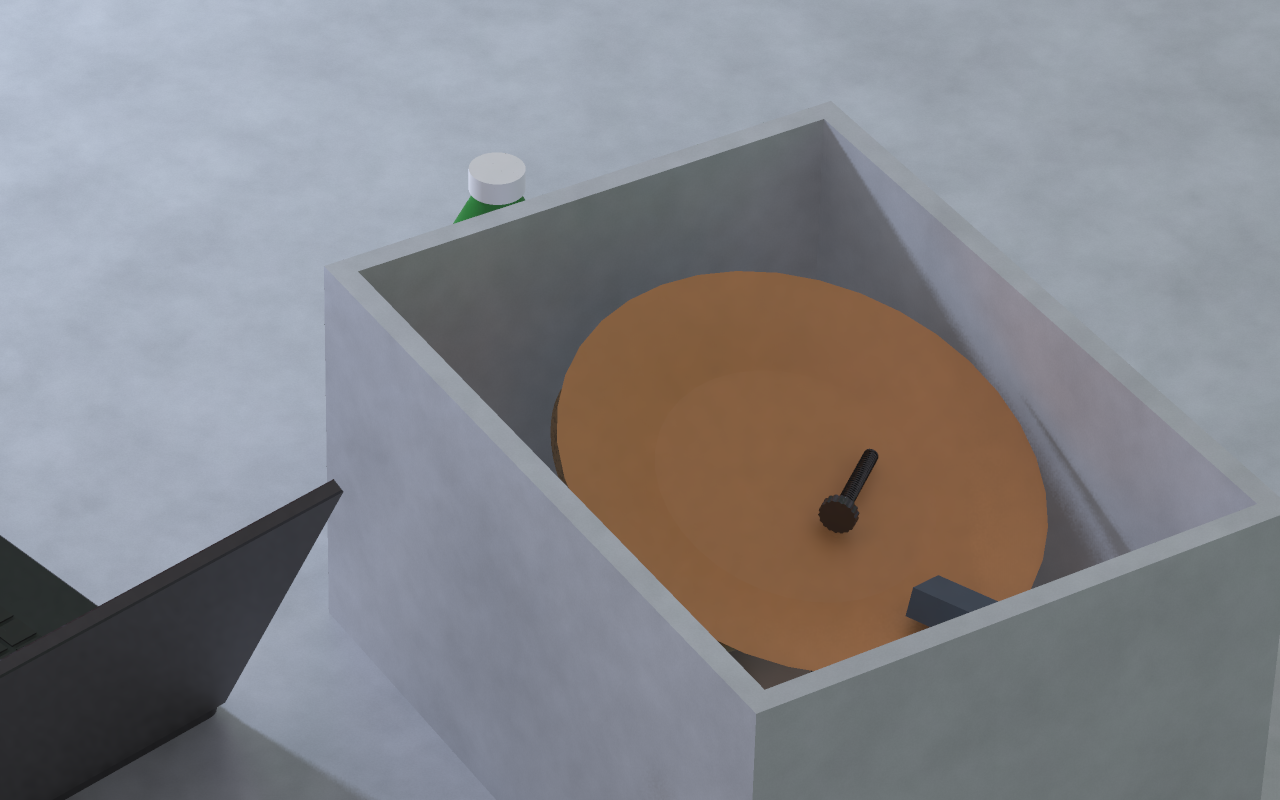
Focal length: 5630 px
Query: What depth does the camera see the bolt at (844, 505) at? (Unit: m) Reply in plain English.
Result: That's 2.73 m.
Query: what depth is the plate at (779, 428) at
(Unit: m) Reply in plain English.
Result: Estimated at 2.77 m.
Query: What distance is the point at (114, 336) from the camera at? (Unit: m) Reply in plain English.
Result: That's 3.11 m.
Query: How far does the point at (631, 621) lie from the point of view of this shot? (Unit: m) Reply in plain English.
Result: About 2.60 m from the camera.
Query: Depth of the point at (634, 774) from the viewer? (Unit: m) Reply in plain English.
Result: 2.65 m or so.
